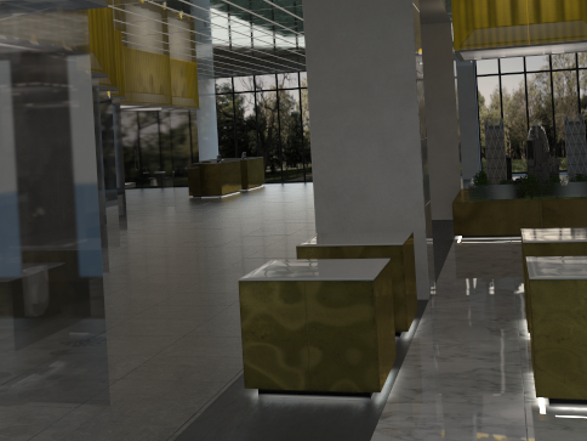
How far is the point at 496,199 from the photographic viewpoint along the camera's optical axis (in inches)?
946

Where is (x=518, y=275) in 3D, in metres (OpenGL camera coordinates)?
(3.64, -0.87, -18.13)

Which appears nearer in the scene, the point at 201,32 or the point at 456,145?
the point at 456,145

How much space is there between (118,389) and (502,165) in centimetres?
1679

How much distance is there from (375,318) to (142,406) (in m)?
2.35

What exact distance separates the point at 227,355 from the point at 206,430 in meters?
3.11

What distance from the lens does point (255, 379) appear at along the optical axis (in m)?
10.2

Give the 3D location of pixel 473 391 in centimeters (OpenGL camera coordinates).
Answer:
(164, -160, -1034)

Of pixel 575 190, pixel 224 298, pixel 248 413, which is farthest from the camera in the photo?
pixel 575 190

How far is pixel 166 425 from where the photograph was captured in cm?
927

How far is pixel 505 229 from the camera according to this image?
23701 millimetres

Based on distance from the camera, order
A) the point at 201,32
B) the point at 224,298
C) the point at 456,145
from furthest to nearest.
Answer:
1. the point at 201,32
2. the point at 456,145
3. the point at 224,298

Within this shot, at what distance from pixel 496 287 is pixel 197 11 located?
13105mm

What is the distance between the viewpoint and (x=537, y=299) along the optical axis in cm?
961

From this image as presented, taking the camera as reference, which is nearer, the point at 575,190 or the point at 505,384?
the point at 505,384

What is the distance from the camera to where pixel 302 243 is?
13208 millimetres

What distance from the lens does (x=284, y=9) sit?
27680 millimetres

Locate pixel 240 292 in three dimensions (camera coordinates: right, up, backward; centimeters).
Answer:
(-53, -69, -1011)

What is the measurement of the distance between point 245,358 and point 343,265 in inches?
59.1

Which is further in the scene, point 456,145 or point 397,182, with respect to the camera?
point 456,145

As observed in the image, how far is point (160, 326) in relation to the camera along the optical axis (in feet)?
46.7

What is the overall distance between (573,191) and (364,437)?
52.4 ft

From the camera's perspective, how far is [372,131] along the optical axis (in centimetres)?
1581
